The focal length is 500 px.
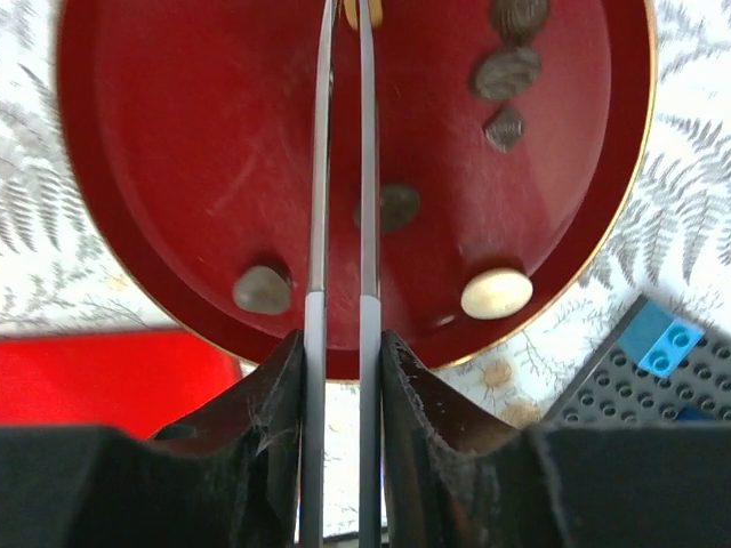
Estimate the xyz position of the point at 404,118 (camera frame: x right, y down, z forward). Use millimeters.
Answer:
(21, -85, 270)

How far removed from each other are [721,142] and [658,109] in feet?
0.129

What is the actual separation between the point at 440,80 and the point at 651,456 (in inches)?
10.15

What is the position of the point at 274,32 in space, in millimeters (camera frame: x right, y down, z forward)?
(-48, -127, 259)

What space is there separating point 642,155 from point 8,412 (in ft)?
1.487

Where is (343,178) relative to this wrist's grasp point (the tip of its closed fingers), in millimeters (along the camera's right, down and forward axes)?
(-6, -73, 129)

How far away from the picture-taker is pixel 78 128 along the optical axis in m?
0.265

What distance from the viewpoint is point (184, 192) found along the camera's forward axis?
0.955 ft

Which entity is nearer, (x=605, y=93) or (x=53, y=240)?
(x=605, y=93)

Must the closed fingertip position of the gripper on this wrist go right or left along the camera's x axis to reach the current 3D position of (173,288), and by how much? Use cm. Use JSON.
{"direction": "left", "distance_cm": 11.3}

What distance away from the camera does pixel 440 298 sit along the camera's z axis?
12.04 inches

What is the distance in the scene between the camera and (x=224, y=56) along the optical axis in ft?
0.866

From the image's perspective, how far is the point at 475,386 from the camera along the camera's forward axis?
33.0 centimetres

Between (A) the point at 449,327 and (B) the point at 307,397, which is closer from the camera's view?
(B) the point at 307,397

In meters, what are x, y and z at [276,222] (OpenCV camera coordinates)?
(-0.053, -0.031, 0.295)

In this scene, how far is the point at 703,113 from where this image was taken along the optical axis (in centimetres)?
26.4

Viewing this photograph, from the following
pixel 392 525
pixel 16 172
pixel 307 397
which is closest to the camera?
pixel 392 525

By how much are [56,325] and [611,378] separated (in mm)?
369

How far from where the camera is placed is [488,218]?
11.29 inches

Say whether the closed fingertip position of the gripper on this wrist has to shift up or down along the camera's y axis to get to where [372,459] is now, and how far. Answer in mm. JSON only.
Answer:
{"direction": "down", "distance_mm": 25}

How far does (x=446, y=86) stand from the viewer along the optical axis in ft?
0.865

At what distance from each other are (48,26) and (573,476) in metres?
0.337

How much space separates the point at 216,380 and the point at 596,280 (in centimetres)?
25.5

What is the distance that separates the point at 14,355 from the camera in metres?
0.342

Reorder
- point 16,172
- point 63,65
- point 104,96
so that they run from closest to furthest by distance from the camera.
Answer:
point 63,65
point 104,96
point 16,172

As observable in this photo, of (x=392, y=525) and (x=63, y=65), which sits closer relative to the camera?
(x=392, y=525)

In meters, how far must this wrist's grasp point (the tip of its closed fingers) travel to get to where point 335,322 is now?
0.165
